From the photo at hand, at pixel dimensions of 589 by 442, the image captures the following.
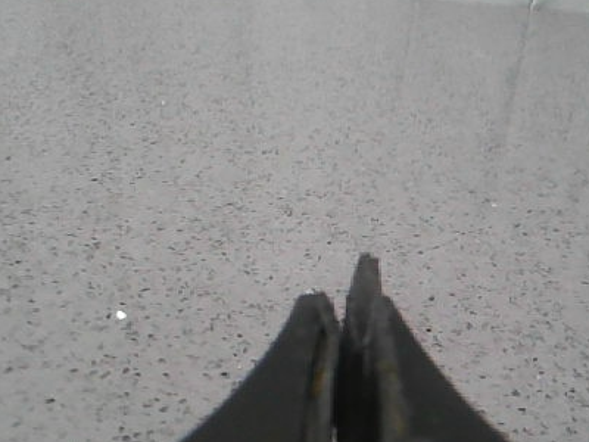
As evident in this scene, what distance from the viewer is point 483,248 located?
1.072 feet

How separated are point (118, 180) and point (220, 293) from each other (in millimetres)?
105

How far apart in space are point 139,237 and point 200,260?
0.031m

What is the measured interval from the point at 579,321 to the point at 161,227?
18.2 centimetres

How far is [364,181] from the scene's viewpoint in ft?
1.232

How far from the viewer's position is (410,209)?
353 millimetres

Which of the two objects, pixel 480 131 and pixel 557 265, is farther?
pixel 480 131

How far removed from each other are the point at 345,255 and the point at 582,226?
124mm

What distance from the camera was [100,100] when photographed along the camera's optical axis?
443mm

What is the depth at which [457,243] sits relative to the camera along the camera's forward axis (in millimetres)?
329

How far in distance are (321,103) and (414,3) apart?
0.283 m

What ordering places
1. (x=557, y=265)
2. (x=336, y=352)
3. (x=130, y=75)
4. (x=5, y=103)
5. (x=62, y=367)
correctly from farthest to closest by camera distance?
(x=130, y=75) > (x=5, y=103) > (x=557, y=265) > (x=62, y=367) > (x=336, y=352)

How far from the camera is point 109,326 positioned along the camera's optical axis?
0.271 m

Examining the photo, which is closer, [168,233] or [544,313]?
[544,313]

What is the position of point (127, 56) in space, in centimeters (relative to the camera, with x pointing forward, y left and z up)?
(50.9, 11.6, 11.5)

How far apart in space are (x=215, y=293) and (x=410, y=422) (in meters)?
0.214

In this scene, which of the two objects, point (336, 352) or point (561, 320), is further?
point (561, 320)

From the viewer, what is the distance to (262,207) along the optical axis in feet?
1.142

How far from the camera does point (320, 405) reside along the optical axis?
9.1 cm

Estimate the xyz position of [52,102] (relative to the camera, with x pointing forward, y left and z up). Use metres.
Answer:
(0.436, 0.142, 0.070)

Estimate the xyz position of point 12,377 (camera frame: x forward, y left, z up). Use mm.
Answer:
(247, 91, -50)

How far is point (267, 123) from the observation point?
1.414 feet

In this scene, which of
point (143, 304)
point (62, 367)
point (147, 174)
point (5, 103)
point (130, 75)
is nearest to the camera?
point (62, 367)
